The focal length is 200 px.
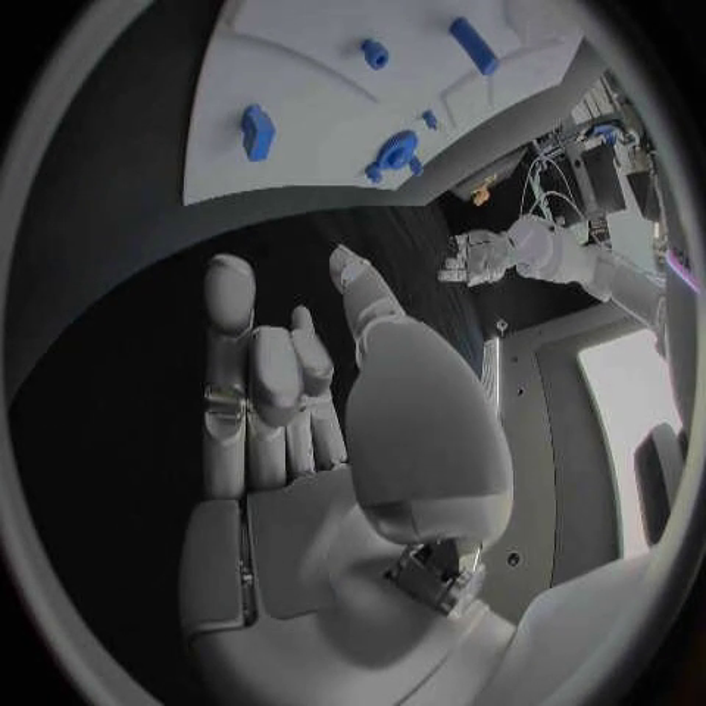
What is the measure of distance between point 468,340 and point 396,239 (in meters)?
1.421

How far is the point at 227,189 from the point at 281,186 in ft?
0.209

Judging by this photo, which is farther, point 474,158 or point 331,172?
point 474,158

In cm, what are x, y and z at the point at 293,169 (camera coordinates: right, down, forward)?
(-5.5, -14.8, 16.4)

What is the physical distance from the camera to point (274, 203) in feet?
0.674

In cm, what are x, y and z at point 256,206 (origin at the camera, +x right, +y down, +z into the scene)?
(-10.4, -13.3, 18.9)

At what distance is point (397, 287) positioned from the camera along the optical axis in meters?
1.159

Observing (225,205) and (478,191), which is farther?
(478,191)

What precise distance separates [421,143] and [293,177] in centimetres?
20.4

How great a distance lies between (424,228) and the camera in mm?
1581

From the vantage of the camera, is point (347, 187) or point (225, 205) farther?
point (347, 187)

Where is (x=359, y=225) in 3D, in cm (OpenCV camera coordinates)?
(6.5, -54.9, 99.1)

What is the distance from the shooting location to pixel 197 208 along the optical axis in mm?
129

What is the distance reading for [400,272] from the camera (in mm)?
1205

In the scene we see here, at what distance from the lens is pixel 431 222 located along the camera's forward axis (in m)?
1.733

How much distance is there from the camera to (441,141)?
23.8 centimetres

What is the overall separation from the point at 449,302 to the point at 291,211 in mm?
1849

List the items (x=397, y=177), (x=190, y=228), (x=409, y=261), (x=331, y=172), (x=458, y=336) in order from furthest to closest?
(x=458, y=336) → (x=409, y=261) → (x=397, y=177) → (x=331, y=172) → (x=190, y=228)

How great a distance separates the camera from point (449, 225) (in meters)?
2.170

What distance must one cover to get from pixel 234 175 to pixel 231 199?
0.033 metres

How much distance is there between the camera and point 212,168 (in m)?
0.101

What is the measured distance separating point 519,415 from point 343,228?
2.247 m

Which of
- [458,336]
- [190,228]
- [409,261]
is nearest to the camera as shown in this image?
[190,228]
